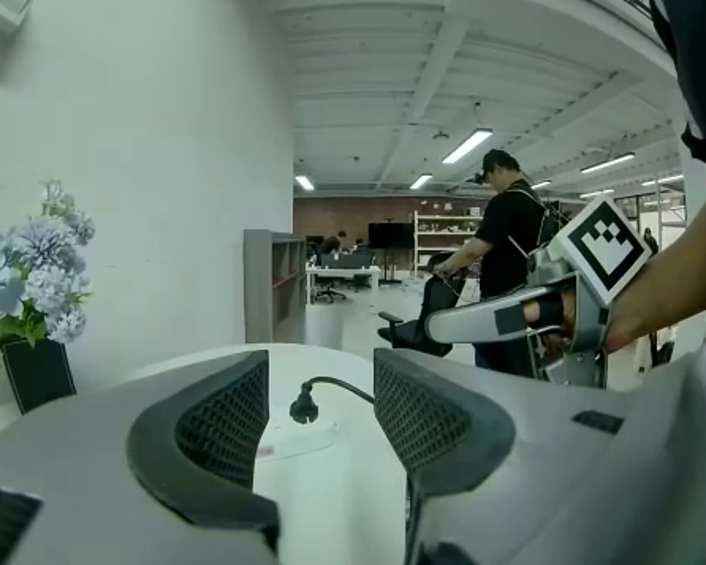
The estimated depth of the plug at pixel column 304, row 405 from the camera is 0.28 m.
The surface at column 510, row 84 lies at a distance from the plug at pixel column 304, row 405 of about 3.42 m.
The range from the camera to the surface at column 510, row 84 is 1.93 m.
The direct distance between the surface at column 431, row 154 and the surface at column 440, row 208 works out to 1.06 m.
